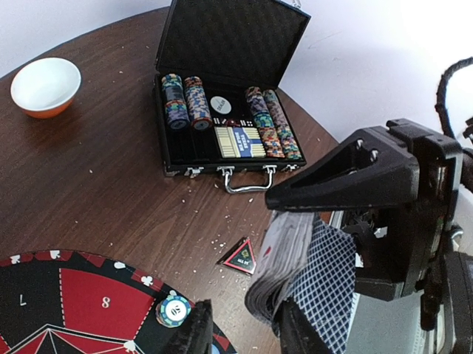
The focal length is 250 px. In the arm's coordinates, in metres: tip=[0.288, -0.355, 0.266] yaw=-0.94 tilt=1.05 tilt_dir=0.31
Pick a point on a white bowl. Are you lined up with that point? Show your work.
White bowl: at (45, 86)
Spot straight below the gripper: (243, 311)
Error right in the image ≈ -0.262 m
Error up in the image ≈ 0.289 m
Image right, in the arm's axes = (cos(yaw), sin(yaw)) = (cos(-0.94), sin(-0.94)) = (0.590, -0.808)
Image up, in the arm's axes = (-sin(yaw), cos(yaw)) = (0.808, 0.590)
Move = error right × image right + error up × image up = -0.262 × (0.590, -0.808) + 0.289 × (0.808, 0.590) = (0.079, 0.382) m
New position = tip + move = (0.288, -0.355) + (0.079, 0.382) = (0.367, 0.027) m
Length of the move = √(0.079² + 0.382²) = 0.390 m
Lined up (within 0.02 m)? 0.390 ≥ 0.02, so no
